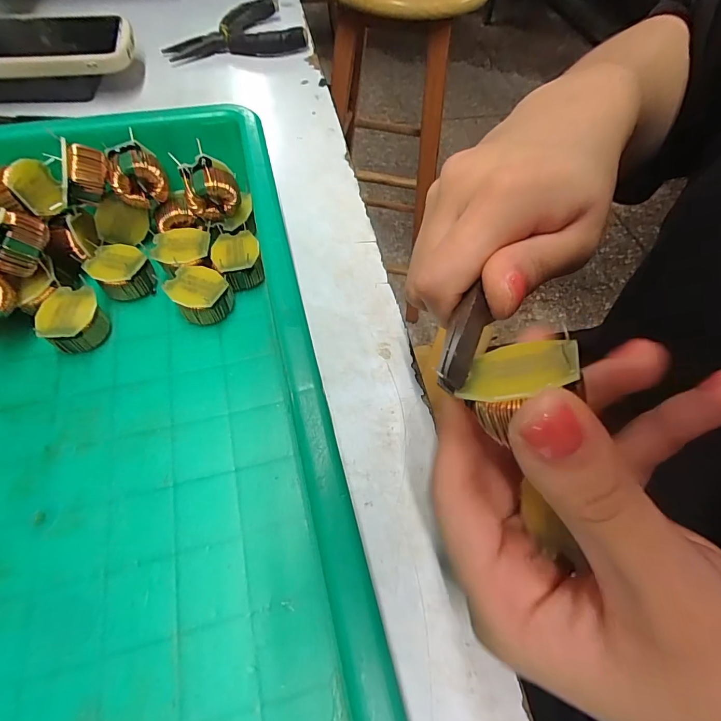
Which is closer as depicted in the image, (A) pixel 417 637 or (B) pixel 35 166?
(A) pixel 417 637

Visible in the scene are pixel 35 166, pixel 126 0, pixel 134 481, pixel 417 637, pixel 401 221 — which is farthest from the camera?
pixel 401 221

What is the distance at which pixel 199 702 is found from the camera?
0.138 meters

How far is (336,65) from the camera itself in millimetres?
773

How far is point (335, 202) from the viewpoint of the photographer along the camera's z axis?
0.899ft

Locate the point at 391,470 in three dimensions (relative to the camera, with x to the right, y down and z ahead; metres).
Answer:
(0.014, 0.050, 0.182)

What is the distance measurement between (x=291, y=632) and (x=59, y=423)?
140 millimetres

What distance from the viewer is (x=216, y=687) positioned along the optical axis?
0.140 meters

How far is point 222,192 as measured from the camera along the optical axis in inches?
8.37

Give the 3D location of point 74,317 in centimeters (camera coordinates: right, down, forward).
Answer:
(-13.8, -2.1, 19.4)

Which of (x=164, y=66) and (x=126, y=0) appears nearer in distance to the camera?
(x=164, y=66)

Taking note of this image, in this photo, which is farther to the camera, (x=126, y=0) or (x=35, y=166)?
(x=126, y=0)

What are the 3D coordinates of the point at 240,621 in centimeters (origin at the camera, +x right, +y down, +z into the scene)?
(-4.5, 9.7, 14.9)

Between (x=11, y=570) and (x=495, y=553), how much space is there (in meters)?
0.181

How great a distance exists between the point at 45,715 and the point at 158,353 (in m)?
0.142

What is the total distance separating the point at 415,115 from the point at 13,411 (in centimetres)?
188.4

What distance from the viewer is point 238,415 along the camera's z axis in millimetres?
192

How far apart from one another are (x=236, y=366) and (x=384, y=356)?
0.077 m

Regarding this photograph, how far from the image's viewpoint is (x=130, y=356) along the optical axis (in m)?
0.205

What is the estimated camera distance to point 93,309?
198 mm

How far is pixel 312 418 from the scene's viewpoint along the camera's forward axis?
0.430ft

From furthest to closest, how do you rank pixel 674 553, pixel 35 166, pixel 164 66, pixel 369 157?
pixel 369 157
pixel 164 66
pixel 35 166
pixel 674 553

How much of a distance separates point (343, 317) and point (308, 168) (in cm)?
13.6
